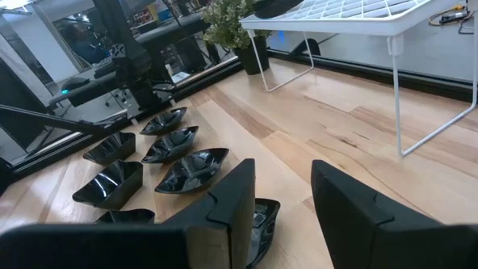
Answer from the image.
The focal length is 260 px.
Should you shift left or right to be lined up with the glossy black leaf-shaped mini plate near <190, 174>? left
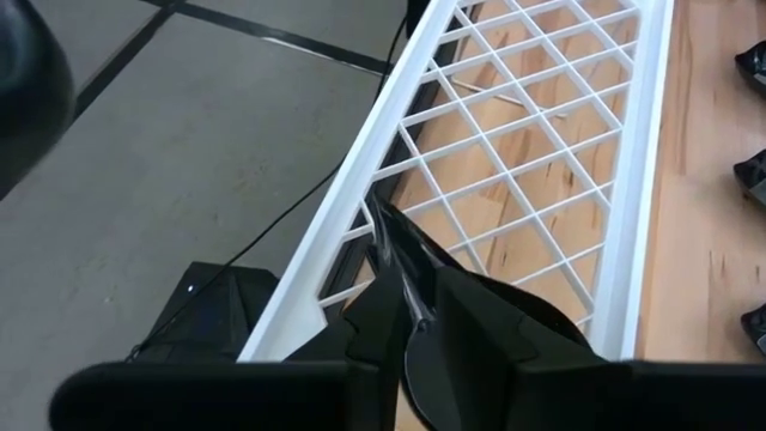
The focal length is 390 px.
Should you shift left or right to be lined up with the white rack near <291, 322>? left
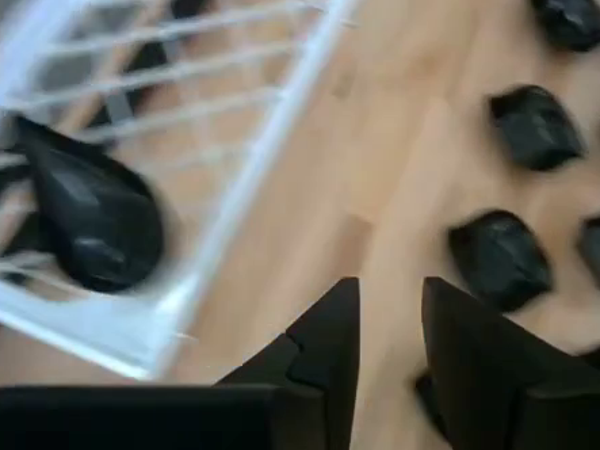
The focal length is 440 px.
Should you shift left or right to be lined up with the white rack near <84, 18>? left
